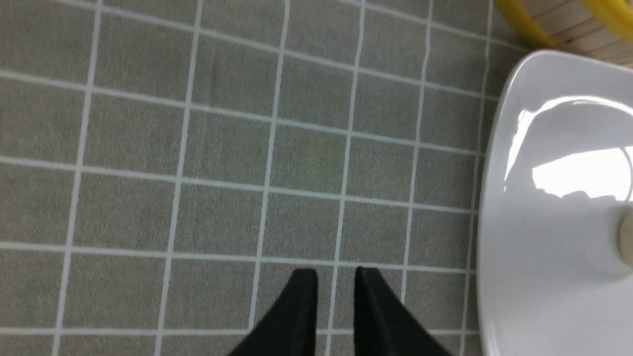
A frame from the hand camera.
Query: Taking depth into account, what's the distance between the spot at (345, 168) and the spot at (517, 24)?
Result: approx. 16.4cm
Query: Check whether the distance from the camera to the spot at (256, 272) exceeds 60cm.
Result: no
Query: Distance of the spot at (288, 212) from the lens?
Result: approx. 26.0cm
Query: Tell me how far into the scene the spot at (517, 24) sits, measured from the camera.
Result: approx. 31.3cm
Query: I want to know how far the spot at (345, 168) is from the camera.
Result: approx. 27.3cm
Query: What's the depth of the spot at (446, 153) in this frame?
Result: approx. 29.8cm
